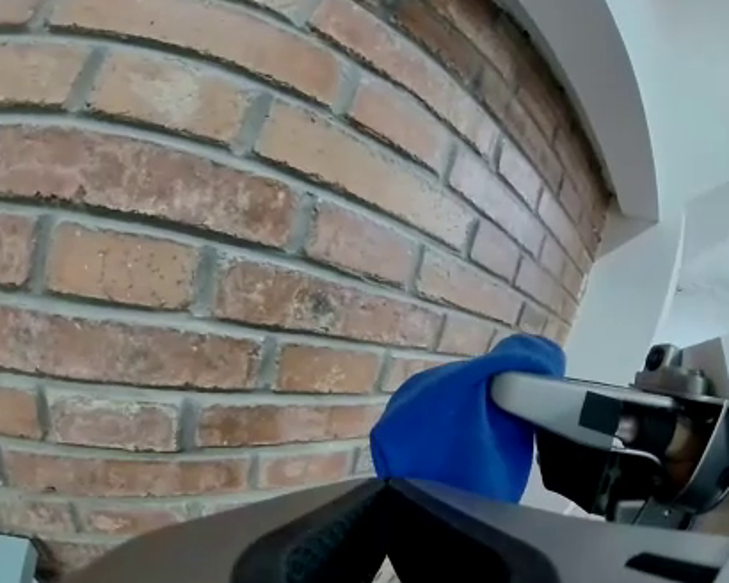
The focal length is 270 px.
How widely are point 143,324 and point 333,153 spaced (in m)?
0.19

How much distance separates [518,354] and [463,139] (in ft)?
0.80

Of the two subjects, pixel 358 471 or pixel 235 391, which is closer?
pixel 235 391

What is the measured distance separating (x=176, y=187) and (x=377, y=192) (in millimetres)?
154

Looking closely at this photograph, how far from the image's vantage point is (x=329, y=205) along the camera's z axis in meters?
0.22

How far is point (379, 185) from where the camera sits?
23.7cm

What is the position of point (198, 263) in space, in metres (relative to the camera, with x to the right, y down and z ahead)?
(-0.116, -0.023, 0.179)

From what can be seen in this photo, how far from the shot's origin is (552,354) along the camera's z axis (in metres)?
0.15

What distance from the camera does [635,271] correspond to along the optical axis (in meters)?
0.47

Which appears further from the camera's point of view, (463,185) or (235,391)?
(463,185)

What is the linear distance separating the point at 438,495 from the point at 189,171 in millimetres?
228

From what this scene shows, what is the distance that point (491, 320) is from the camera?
366 mm

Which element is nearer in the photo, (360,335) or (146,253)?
(146,253)

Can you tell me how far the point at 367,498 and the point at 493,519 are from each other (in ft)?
0.15

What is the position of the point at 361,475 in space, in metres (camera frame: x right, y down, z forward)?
(-0.007, 0.236, 0.296)

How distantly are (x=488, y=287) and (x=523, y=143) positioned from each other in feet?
0.69

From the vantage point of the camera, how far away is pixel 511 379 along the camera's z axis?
0.14 m

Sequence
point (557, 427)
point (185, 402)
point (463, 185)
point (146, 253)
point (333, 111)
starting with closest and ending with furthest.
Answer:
point (557, 427), point (146, 253), point (185, 402), point (333, 111), point (463, 185)

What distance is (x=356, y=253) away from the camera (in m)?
0.24

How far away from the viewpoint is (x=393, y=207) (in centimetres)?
24.8

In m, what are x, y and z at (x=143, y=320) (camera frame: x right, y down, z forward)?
(-0.156, 0.014, 0.163)

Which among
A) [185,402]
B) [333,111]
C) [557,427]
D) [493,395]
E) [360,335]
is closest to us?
[557,427]

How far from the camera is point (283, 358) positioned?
22.1 cm
